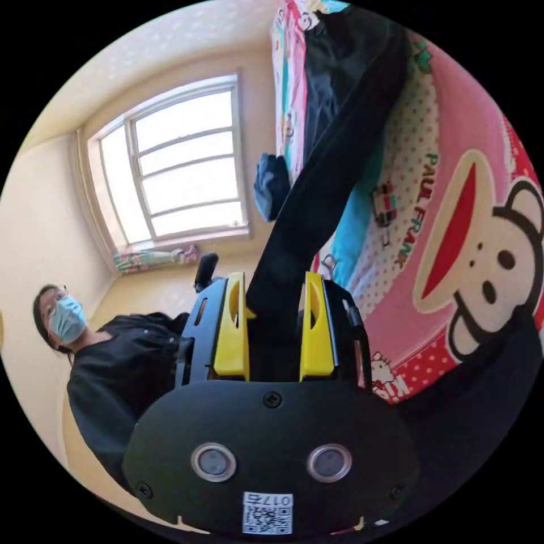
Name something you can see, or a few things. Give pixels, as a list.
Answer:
- cartoon-print bedspread (481, 226)
- dark folded garment (271, 184)
- window (181, 170)

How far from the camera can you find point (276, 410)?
41 mm
